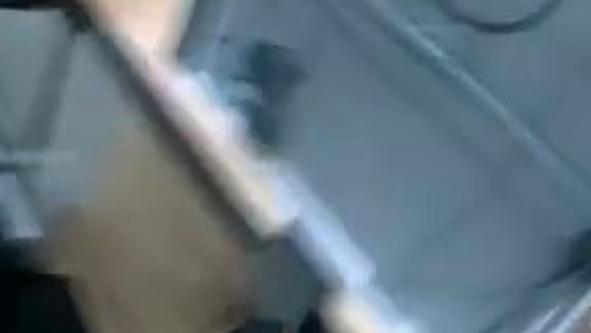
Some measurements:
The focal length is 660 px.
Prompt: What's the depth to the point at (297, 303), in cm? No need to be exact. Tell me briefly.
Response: The distance between the lens and the point at (297, 303) is 22 cm.

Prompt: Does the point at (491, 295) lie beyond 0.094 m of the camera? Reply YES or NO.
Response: YES

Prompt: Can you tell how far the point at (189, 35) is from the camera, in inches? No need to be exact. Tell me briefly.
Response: The distance between the lens and the point at (189, 35) is 10 in.

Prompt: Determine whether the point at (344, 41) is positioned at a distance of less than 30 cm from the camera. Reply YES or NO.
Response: YES

